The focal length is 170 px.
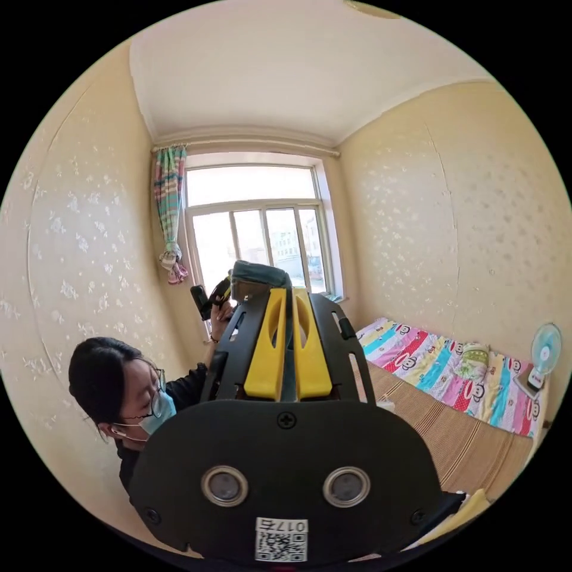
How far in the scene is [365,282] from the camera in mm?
2050

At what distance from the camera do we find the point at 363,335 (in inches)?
64.23

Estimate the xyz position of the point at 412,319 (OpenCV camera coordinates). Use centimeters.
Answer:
(139.1, 29.8, 147.7)

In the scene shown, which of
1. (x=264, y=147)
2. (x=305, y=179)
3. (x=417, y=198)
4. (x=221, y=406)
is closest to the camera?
(x=221, y=406)

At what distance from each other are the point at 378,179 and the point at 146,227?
2.333 m

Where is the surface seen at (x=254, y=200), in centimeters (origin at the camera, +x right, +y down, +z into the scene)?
(-33.1, -102.7, 170.6)

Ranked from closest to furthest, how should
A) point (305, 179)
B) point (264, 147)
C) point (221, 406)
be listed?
point (221, 406) → point (264, 147) → point (305, 179)

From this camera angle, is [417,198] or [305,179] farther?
[305,179]

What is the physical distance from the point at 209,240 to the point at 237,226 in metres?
0.338

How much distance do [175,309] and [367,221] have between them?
7.556ft

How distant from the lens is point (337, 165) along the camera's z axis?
71.91 inches

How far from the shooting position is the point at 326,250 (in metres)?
2.145

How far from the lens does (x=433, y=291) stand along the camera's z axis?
3.958 feet

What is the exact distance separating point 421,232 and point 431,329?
95.1cm

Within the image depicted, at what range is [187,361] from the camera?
1.503 m

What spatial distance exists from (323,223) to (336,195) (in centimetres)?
42.0

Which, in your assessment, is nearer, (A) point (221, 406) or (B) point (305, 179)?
(A) point (221, 406)

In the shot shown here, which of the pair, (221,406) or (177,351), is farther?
(177,351)

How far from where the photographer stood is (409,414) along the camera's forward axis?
64.2cm

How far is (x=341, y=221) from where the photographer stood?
76.97 inches

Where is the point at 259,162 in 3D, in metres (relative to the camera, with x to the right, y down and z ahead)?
(-0.292, -1.565, 1.659)

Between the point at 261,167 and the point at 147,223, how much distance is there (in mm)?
1440

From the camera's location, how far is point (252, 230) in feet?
5.783
